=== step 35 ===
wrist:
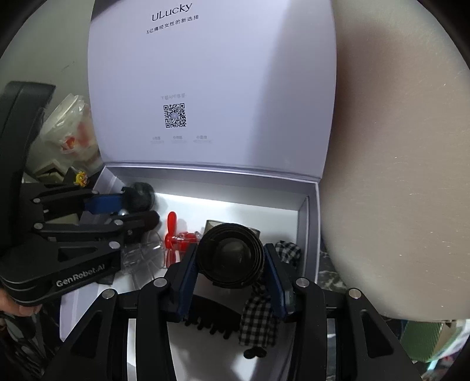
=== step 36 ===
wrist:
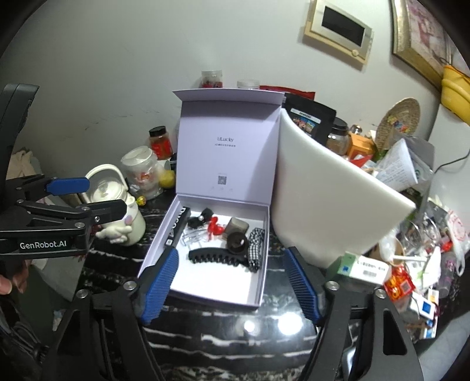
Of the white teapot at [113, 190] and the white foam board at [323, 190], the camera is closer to the white foam board.
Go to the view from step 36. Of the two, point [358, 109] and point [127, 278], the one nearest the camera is point [127, 278].
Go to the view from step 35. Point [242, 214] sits 18.1 centimeters from the camera.
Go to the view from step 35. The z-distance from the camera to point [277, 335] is 10.2 centimeters.
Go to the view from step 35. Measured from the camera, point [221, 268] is 11.4 centimeters away.
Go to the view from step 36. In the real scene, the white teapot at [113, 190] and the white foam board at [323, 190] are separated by 37.6 centimeters, point to point.
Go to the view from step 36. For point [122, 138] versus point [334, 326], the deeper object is point [122, 138].
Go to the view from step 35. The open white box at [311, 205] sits 13.1 centimeters from the camera.
